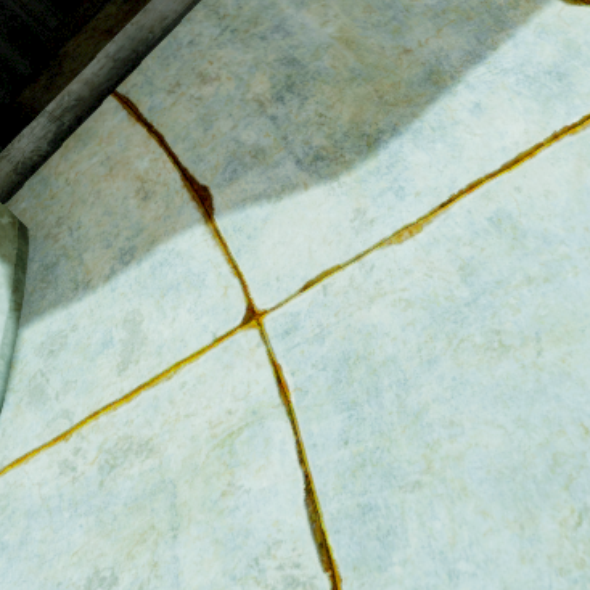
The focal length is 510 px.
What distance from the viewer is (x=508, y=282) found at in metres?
1.27

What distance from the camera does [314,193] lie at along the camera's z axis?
165cm

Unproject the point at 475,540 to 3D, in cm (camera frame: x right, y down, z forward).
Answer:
(39, 53, 110)

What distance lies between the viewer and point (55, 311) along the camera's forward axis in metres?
1.92

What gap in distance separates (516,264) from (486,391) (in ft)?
1.13

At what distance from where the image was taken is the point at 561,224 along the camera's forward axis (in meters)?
1.27

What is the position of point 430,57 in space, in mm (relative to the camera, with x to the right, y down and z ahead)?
(469, -825, 1673)

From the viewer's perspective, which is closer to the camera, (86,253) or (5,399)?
(5,399)

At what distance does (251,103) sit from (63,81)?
52.9 inches

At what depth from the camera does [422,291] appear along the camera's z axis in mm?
1366

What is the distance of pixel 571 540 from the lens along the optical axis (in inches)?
40.3

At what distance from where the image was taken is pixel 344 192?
160 cm

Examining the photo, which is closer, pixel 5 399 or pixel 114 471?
pixel 114 471

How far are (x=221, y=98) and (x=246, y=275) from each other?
2.69ft

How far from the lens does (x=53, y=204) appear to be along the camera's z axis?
2.17m

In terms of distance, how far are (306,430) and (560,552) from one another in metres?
0.64

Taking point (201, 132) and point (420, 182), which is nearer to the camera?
point (420, 182)

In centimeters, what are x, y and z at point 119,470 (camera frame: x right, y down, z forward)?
(-47, 48, 156)

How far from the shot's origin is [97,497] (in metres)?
1.56

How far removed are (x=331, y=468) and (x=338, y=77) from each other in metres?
1.32

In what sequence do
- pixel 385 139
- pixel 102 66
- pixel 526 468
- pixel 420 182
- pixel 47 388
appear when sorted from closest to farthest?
pixel 526 468 < pixel 420 182 < pixel 385 139 < pixel 47 388 < pixel 102 66

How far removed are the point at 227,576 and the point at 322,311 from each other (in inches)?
26.9

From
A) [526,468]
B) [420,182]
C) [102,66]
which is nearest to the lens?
[526,468]
